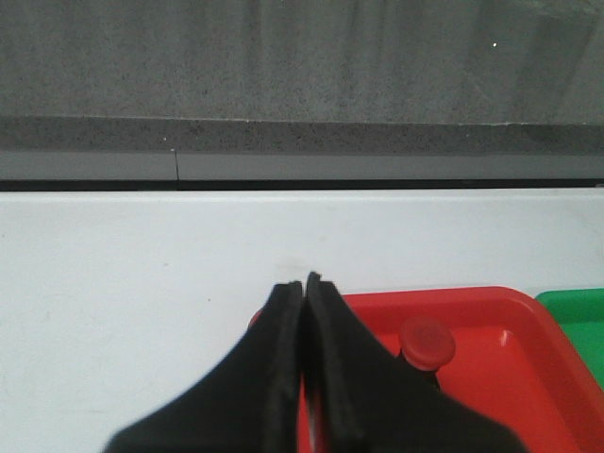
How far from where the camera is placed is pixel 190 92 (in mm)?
535

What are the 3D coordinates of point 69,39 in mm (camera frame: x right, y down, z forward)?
(-314, -224, 629)

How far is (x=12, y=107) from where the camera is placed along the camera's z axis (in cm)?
48.1

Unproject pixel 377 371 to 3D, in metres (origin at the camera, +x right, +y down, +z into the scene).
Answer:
(0.012, 0.027, 0.076)

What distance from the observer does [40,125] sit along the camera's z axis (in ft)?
1.570

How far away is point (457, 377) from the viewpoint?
15.18 inches

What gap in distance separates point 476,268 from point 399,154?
0.161m

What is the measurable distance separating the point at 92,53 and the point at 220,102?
0.207m

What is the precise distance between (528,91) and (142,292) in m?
0.528

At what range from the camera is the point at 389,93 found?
57.4 cm

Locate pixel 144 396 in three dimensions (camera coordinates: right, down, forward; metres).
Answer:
(-0.120, 0.145, 0.354)

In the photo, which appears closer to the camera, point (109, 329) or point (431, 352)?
point (431, 352)

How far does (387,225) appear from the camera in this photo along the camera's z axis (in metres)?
0.532

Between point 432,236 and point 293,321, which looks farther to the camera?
point 432,236

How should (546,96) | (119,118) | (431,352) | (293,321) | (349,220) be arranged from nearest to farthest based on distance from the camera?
(293,321) → (431,352) → (119,118) → (349,220) → (546,96)

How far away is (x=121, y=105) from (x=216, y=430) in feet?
1.635

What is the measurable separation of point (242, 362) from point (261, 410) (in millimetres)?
16

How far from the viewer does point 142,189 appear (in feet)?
1.813

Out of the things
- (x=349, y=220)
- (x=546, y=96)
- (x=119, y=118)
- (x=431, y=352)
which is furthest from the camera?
(x=546, y=96)

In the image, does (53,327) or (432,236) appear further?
(432,236)

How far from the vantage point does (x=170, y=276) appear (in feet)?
1.476

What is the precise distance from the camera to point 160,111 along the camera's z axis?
49.7 cm

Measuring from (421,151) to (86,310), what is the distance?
1.284ft
